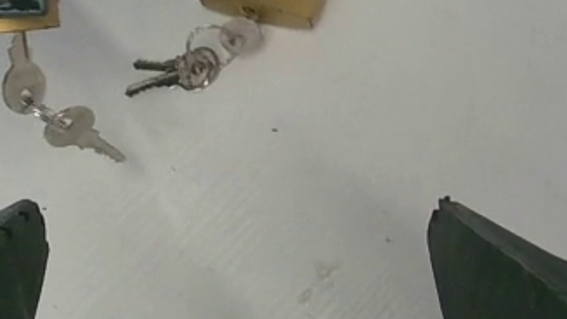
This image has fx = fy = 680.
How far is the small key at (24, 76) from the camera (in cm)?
23.4
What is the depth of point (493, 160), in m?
0.271
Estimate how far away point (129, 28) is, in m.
0.337
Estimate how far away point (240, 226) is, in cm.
28.8
